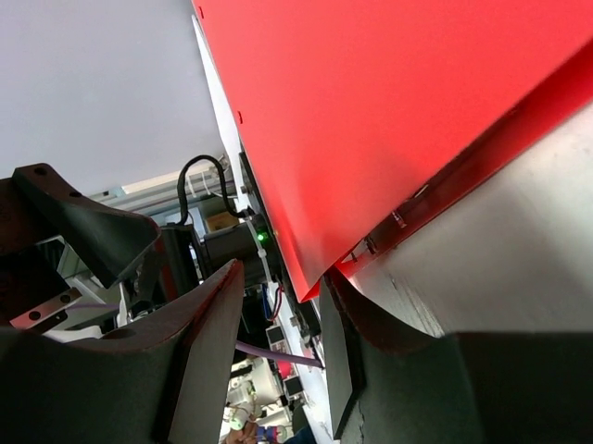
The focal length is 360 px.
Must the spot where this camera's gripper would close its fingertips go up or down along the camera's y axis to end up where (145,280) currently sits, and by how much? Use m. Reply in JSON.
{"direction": "down", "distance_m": 0.026}

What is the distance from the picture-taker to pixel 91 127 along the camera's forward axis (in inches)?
20.68

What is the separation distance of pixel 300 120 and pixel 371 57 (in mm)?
51

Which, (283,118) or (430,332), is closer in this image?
(430,332)

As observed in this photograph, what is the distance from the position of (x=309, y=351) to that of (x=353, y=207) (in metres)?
0.313

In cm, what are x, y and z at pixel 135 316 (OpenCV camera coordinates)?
(-13.0, 7.2, 29.2)

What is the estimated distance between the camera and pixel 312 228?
14.9cm

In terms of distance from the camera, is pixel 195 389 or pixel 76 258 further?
pixel 76 258

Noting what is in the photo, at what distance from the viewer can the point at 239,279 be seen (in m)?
0.134

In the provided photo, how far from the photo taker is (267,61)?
14.0 centimetres

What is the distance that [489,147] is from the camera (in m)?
0.061

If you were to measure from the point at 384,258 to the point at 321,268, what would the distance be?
0.040m

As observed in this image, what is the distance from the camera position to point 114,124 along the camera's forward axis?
535mm

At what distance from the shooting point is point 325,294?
0.404 ft

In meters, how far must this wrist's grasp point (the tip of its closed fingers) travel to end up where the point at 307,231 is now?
0.020

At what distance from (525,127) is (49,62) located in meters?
0.532

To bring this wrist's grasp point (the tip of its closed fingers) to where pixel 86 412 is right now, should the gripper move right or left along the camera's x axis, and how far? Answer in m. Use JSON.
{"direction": "left", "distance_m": 0.020}

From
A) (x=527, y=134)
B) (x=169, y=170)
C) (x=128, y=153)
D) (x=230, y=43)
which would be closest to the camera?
(x=527, y=134)

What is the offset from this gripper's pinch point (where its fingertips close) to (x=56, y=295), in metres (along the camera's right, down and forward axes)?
(-0.146, 0.027, 0.079)

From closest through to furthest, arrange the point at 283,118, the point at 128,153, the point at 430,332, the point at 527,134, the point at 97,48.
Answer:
the point at 527,134 → the point at 430,332 → the point at 283,118 → the point at 97,48 → the point at 128,153

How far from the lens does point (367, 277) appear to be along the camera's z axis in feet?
0.463

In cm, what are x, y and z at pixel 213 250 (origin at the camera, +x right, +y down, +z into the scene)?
(-7.5, 2.0, 32.7)

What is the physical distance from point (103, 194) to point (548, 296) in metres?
0.717

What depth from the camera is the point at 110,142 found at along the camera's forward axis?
562 millimetres

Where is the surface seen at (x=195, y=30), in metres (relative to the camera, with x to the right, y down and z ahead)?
(-0.130, -0.251, 0.459)

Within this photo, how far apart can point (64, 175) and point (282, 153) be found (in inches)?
22.33

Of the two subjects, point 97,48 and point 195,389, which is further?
point 97,48
